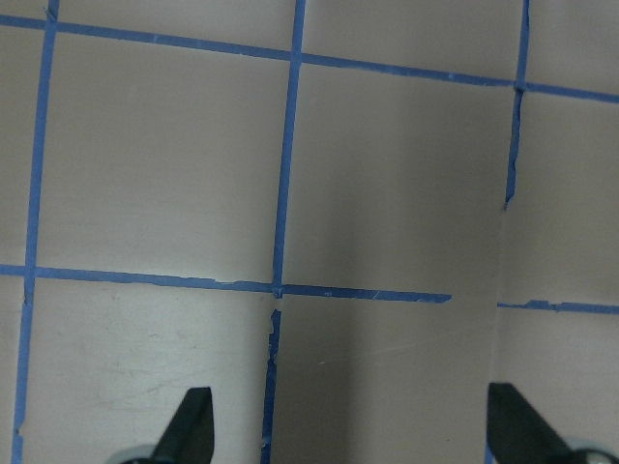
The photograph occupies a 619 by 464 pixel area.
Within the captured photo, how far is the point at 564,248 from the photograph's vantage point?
1.631 ft

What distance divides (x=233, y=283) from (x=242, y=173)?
11.3 cm

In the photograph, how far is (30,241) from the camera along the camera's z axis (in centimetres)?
43.7

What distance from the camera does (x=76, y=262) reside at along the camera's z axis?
44.2 cm

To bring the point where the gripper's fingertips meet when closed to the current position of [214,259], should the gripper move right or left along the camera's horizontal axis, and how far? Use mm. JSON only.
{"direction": "left", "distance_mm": 112}

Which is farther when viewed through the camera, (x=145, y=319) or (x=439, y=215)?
(x=439, y=215)

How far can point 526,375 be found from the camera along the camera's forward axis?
49.3 cm

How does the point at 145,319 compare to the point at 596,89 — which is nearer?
the point at 145,319

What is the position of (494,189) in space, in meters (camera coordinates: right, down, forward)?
(0.199, -0.048, 0.488)

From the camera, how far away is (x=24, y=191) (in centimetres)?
43.6

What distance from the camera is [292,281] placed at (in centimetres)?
46.5

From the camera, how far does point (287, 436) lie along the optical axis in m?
0.47

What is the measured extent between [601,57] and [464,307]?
12.63 inches

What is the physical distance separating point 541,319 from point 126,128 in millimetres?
484

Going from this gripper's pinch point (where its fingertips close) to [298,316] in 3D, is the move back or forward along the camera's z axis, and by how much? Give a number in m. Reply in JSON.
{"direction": "forward", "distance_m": 0.305}

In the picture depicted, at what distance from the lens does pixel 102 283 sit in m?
0.45

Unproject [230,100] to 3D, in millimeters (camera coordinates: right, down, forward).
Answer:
(-83, -136, 457)

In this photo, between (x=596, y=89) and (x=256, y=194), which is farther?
(x=596, y=89)

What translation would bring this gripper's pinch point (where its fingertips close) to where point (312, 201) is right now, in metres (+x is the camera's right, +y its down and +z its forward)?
(-0.012, -0.091, 0.307)

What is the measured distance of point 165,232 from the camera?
451 millimetres

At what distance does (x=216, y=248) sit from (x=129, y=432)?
20.3 cm

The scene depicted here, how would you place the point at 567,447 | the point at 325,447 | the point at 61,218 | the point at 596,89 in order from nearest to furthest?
1. the point at 567,447
2. the point at 61,218
3. the point at 325,447
4. the point at 596,89

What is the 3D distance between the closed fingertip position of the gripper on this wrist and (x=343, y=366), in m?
0.32

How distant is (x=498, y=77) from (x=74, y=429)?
0.57m

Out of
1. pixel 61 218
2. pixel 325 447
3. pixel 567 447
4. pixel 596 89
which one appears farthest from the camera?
pixel 596 89

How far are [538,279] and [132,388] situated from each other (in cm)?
44.3

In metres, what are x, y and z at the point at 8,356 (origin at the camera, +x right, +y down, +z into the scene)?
(-0.296, 0.119, 0.435)
